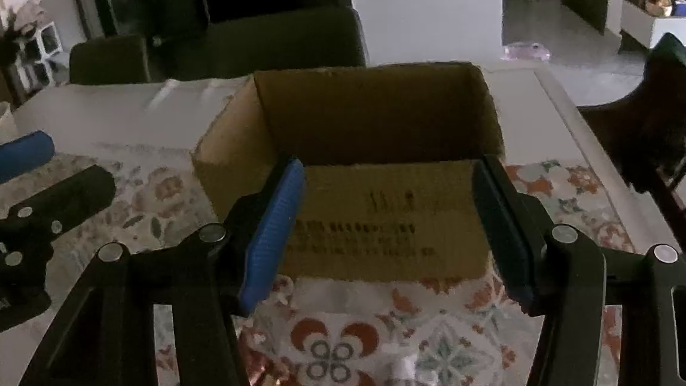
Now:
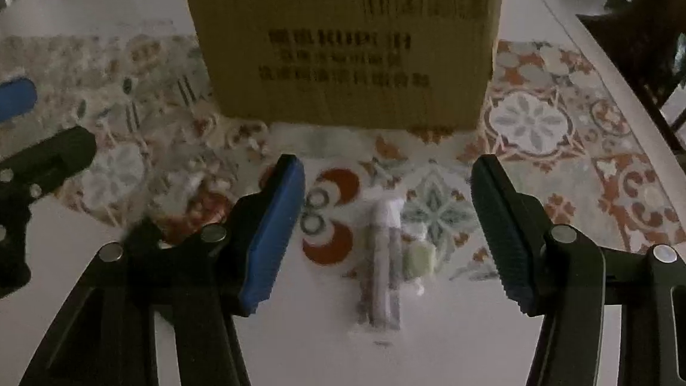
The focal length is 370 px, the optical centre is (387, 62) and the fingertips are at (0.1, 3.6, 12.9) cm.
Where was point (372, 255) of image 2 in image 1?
out of view
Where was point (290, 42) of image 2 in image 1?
[305, 229]
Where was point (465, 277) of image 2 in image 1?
out of view
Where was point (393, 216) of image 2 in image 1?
[408, 369]
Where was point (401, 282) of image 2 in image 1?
out of view
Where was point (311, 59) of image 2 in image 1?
[325, 240]
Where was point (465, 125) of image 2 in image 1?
[473, 275]
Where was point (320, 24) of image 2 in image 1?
[330, 218]
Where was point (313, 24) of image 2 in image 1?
[323, 218]
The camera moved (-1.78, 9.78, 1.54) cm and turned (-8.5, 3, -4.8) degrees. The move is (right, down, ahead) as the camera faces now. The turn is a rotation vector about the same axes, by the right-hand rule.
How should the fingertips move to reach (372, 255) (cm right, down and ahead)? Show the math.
Match in image 1: out of view, so can't triangulate
Depth ≈ 19.4 cm
Right of the camera ≈ -0.9 cm
Down from the camera ≈ 11.2 cm
Offset = (right, down, depth) − fingertips = (-0.9, 11.2, 19.4) − (0.1, 3.6, 12.9) = (-1.0, 7.6, 6.5) cm
Is that point where the fingertips would close? no
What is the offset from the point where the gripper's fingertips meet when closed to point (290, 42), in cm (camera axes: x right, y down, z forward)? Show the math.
Match in image 1: (305, 229)
Lens distortion: too large to triangulate
Depth ≈ 26.0 cm
Right of the camera ≈ -7.0 cm
Down from the camera ≈ -1.4 cm
Offset = (right, down, depth) − fingertips = (-7.0, -1.4, 26.0) − (0.1, 3.6, 12.9) = (-7.1, -5.0, 13.1) cm
Is that point where the fingertips would close? no
